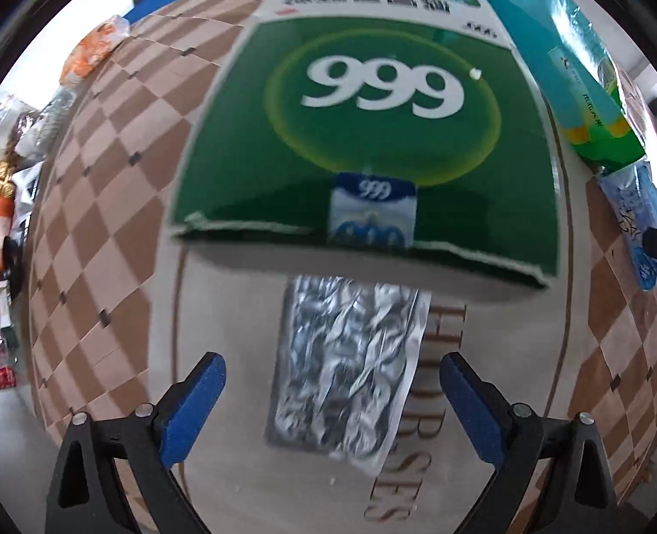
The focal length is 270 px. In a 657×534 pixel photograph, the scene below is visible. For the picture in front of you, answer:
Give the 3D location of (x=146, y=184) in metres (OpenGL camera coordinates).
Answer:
(-0.525, 0.241, -0.604)

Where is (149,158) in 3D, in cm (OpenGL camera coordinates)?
(-54.0, 33.1, -61.4)

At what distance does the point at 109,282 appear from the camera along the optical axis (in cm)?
58.4

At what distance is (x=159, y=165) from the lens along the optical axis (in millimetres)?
605

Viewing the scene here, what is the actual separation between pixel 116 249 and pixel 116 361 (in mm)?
333

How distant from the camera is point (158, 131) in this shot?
2.042 ft

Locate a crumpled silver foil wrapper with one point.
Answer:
(351, 364)

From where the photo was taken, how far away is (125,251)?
1.926ft

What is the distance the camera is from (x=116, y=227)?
1.979 feet

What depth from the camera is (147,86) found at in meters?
0.664

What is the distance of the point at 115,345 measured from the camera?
563 mm

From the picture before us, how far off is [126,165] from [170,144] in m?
0.201

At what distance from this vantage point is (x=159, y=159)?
60.7cm

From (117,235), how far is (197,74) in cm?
58.5
